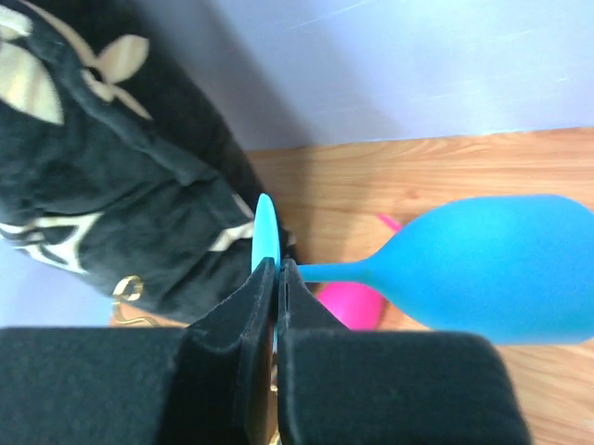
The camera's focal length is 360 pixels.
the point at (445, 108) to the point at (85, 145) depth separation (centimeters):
11.5
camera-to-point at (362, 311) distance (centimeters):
43.2
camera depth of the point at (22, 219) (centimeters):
35.4
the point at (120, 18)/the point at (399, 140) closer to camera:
point at (120, 18)
